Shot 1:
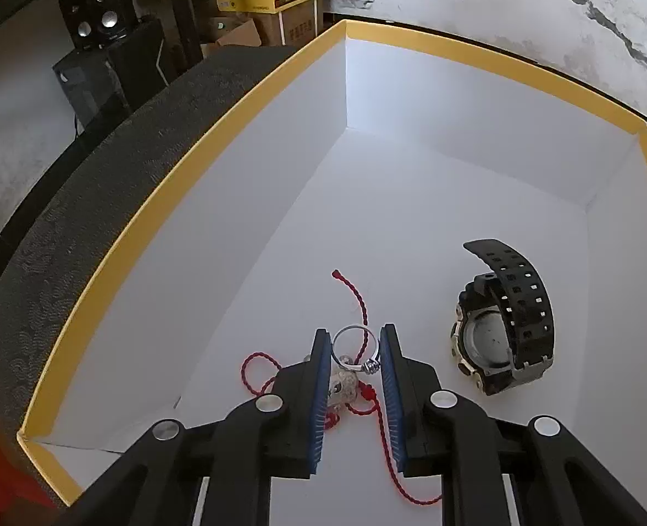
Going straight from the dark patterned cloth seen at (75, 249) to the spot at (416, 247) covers 0.291 meters.
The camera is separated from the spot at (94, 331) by 0.107 meters.
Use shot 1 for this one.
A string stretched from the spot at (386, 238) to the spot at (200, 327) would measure 0.133 meters.
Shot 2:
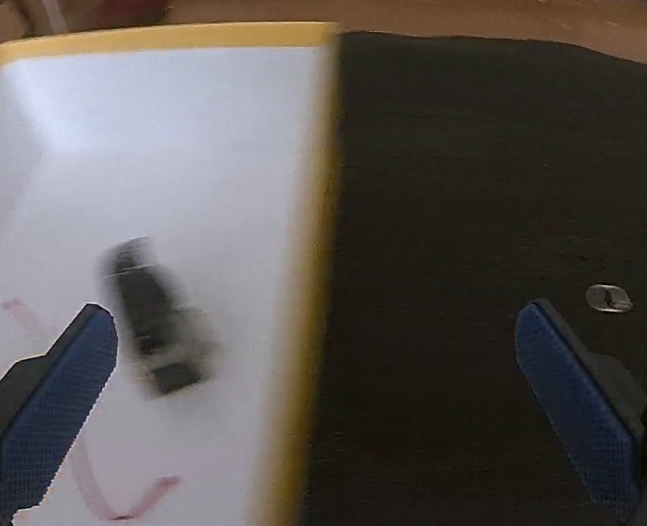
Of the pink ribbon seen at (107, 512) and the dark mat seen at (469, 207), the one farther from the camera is the dark mat.
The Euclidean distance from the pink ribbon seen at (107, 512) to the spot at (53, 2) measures 1.317 meters.
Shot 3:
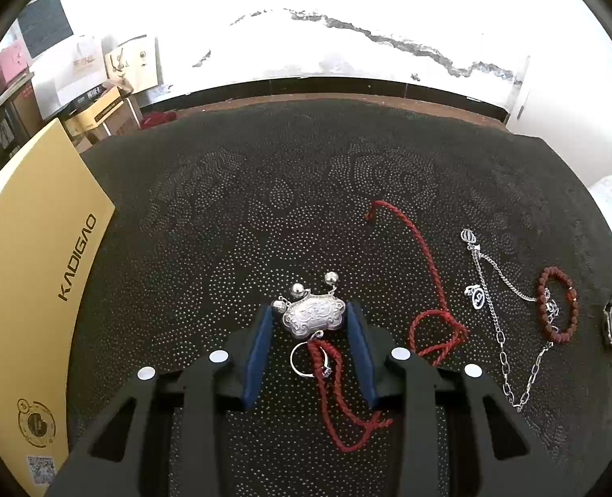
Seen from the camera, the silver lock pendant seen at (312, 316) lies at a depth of 0.119 meters.
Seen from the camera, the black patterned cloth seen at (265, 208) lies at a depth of 0.168 meters.
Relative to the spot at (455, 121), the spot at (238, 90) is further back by 0.941 meters.
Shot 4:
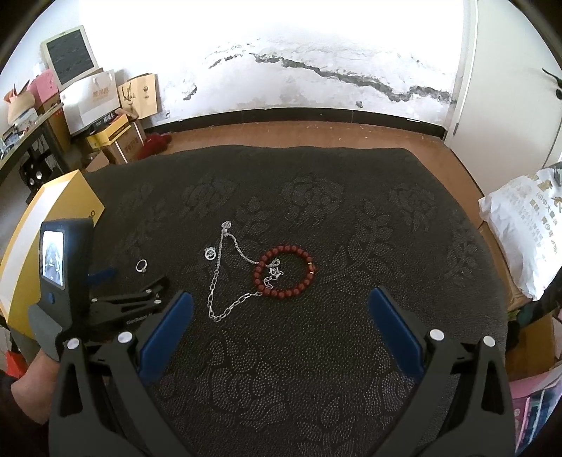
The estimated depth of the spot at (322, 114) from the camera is 1.356 meters.
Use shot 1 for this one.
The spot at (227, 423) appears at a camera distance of 0.073 meters.
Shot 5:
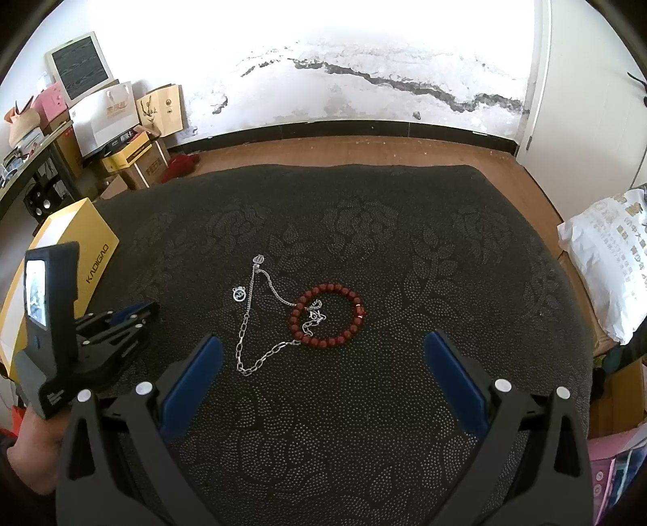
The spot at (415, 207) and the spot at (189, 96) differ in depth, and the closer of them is the spot at (415, 207).
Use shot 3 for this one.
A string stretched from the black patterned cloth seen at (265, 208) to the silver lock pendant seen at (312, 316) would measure 0.084 meters.
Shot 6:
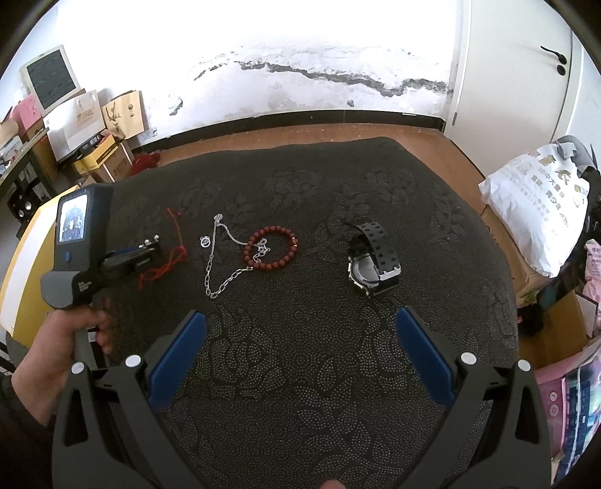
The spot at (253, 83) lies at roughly 1.195 meters from the camera.
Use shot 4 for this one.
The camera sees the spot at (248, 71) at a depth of 1.142 meters.
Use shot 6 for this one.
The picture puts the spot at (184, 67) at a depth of 1.008 meters.
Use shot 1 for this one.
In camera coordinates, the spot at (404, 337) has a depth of 0.193 meters.
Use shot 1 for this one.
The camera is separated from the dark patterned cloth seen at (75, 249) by 0.246 meters.
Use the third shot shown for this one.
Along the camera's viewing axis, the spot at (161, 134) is 0.246 meters out.
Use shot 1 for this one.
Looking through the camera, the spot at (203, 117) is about 0.323 meters away.
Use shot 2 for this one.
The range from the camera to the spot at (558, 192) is 0.319 meters.
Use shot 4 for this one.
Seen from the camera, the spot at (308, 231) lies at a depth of 0.268 meters.
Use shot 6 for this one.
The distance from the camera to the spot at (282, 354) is 0.205 meters.
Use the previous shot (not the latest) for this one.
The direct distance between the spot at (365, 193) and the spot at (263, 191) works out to 0.148 meters.
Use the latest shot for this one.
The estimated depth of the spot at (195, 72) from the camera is 1.057 meters.
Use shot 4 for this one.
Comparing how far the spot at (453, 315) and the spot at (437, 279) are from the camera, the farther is the spot at (437, 279).
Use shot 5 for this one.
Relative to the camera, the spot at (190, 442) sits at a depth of 0.155 meters.
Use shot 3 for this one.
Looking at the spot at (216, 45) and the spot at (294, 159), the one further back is the spot at (216, 45).
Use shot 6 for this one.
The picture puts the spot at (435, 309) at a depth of 0.217 meters.
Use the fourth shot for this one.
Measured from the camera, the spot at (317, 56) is 1.031 meters away.
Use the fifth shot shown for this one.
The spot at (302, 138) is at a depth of 1.425 meters.
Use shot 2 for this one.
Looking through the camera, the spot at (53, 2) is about 1.045 meters away.
